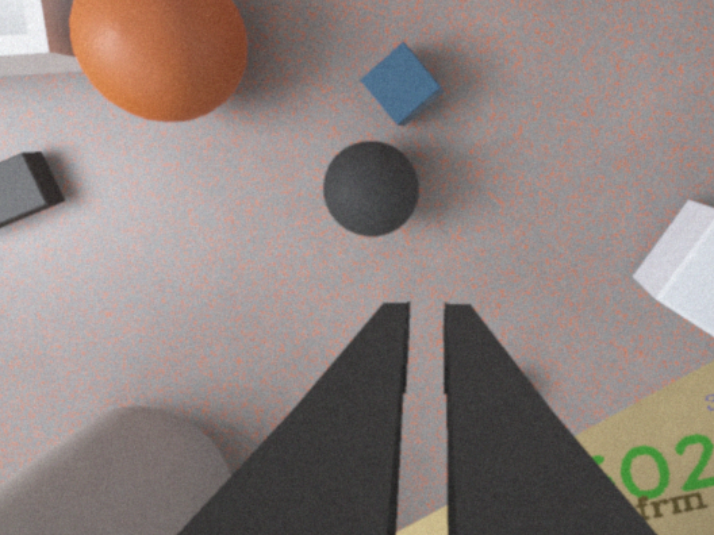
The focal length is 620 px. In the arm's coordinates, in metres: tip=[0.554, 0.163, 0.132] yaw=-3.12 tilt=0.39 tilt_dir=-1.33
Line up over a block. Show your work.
Block: pixel (402, 85)
Spot straight below the gripper: (457, 226)
Gap right in the image: about -0.020 m
Gap up in the image: about 0.053 m
Image right, in the arm's axes = (cos(yaw), sin(yaw)) = (cos(-3.12), sin(-3.12)) = (-1.000, -0.022)
Image up, in the arm's axes = (-sin(yaw), cos(yaw)) = (0.022, -1.000)
Move = gap right * image right + gap up * image up = -0.020 * (-1.000, -0.022) + 0.053 * (0.022, -1.000) = (0.021, -0.053) m
Goal = tip + move = (0.554, 0.163) + (0.021, -0.053) = (0.575, 0.110) m
Distance to move = sqrt(0.021^2 + (-0.053)^2) = 0.057 m
Lined up before moving (within 0.02 m)? 0.057 >= 0.02, so no
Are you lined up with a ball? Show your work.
Ball: pixel (371, 188)
Spot straight below the gripper: (457, 226)
Gap right in the image: about -0.029 m
Gap up in the image: about 0.018 m
Image right, in the arm's axes = (cos(yaw), sin(yaw)) = (cos(-3.12), sin(-3.12)) = (-1.000, -0.022)
Image up, in the arm's axes = (-sin(yaw), cos(yaw)) = (0.022, -1.000)
Move = gap right * image right + gap up * image up = -0.029 * (-1.000, -0.022) + 0.018 * (0.022, -1.000) = (0.029, -0.017) m
Goal = tip + move = (0.554, 0.163) + (0.029, -0.017) = (0.583, 0.146) m
Distance to move = sqrt(0.029^2 + (-0.017)^2) = 0.034 m
Lined up (within 0.02 m)? 0.034 >= 0.02, so no
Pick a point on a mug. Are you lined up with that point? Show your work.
Mug: pixel (83, 504)
Spot straight below the gripper: (457, 226)
Gap right in the image: about -0.122 m
Gap up in the image: about -0.091 m
Image right, in the arm's axes = (cos(yaw), sin(yaw)) = (cos(-3.12), sin(-3.12)) = (-1.000, -0.022)
Image up, in the arm's axes = (-sin(yaw), cos(yaw)) = (0.022, -1.000)
Move = gap right * image right + gap up * image up = -0.122 * (-1.000, -0.022) + (-0.091) * (0.022, -1.000) = (0.120, 0.094) m
Goal = tip + move = (0.554, 0.163) + (0.120, 0.094) = (0.674, 0.257) m
Distance to move = sqrt(0.120^2 + 0.094^2) = 0.152 m
Lined up (within 0.02 m)? 0.152 >= 0.02, so no
